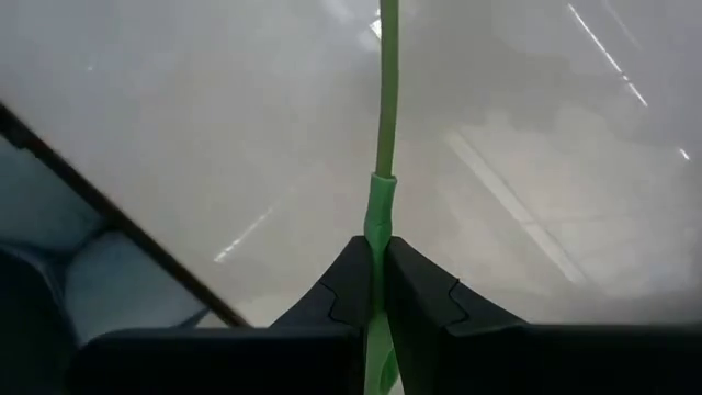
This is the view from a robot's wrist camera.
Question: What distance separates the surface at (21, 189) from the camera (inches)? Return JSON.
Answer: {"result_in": 21.5}

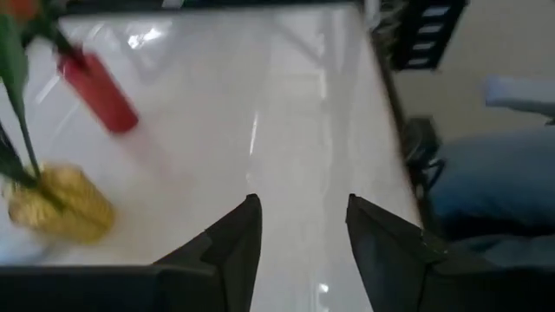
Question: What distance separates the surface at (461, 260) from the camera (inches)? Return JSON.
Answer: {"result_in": 2.4}

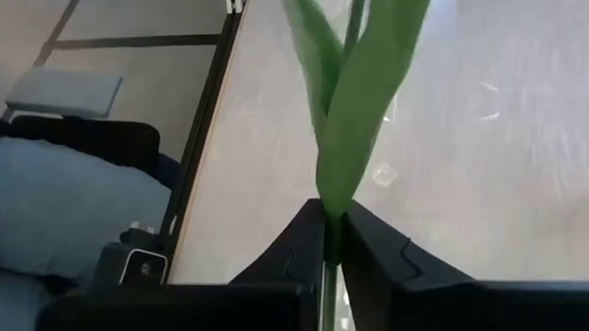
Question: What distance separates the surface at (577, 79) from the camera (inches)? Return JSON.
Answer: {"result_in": 10.8}

